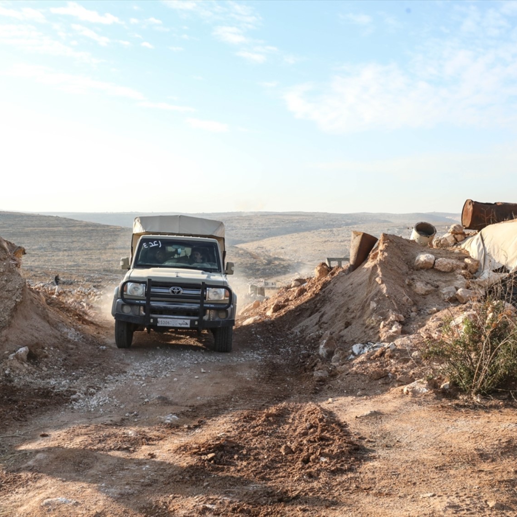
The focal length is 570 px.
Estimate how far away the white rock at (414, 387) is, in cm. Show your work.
Opposite edges: (402, 392), (429, 388)
Physical span ≈ 31.9 cm
Apparent span = sqrt((429 - 402)^2 + (392 - 388)^2) = 27 px
Depth = focal length * physical span / apparent span = 570 * 31.9 / 27 = 673.4 cm
